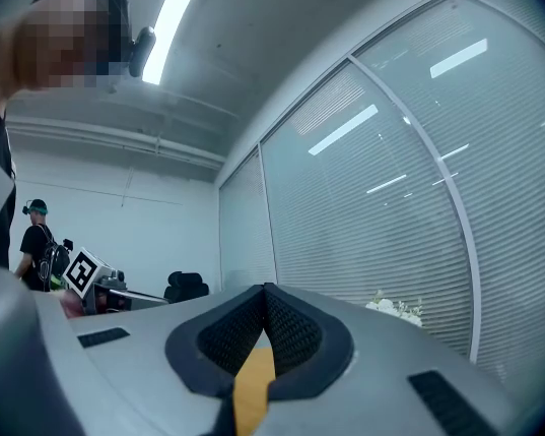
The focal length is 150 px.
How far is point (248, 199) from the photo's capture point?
4.944ft

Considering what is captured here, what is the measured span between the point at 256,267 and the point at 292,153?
3.218ft

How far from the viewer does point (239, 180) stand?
1708 mm

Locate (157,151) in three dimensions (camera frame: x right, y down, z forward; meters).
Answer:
(-1.481, -0.842, 1.575)

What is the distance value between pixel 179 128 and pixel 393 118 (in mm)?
2756

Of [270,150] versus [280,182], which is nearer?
[280,182]

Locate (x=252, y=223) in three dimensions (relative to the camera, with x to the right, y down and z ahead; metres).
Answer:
(-0.188, 0.048, 1.410)

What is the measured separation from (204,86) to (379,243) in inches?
103.26

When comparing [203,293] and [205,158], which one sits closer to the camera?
[203,293]

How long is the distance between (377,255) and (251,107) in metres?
2.020

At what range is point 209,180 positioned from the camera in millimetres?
2352

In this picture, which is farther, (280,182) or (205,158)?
(205,158)

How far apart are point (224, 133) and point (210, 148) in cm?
37.2

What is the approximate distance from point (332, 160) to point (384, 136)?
30.8 centimetres

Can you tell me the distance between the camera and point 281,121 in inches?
47.38

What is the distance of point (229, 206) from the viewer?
6.021 feet

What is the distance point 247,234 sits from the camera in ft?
4.790

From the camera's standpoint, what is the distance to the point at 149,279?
4.737ft

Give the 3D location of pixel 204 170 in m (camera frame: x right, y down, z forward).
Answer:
(-1.141, -0.797, 2.353)

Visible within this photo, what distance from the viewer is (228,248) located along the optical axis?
1.742 metres

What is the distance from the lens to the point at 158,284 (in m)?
1.496

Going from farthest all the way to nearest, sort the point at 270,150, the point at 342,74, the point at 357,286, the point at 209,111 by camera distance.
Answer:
1. the point at 209,111
2. the point at 270,150
3. the point at 342,74
4. the point at 357,286

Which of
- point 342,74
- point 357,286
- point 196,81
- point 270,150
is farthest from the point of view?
point 196,81
